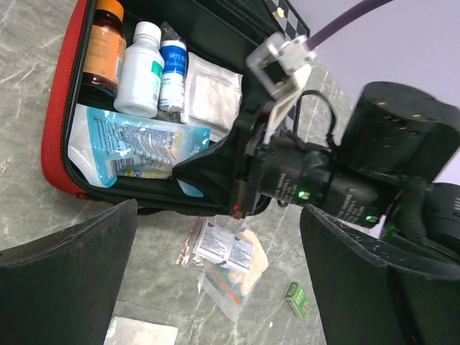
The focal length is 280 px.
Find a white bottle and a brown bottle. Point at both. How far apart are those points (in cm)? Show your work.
White bottle: at (138, 96), depth ≈ 29.1 cm
Brown bottle: at (108, 42), depth ≈ 27.0 cm
Gap across the image ≈ 5.2 cm
Depth gap = 29.1 - 27.0 = 2.1 cm
Straight-line distance = √(gap across the image² + depth gap²) = √(5.2² + 2.1²) = 5.6 cm
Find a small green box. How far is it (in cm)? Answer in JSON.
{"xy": [296, 297], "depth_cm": 51.1}
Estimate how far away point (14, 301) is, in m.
0.065
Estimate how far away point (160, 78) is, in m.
0.313
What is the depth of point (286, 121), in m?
0.532
